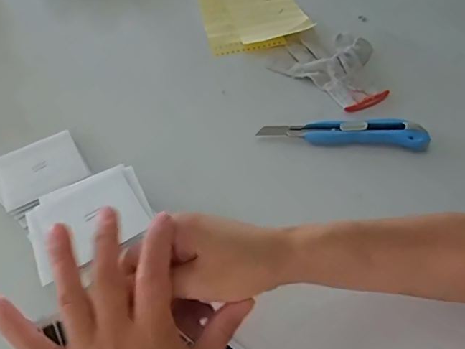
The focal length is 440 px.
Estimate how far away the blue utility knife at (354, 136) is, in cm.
52.5
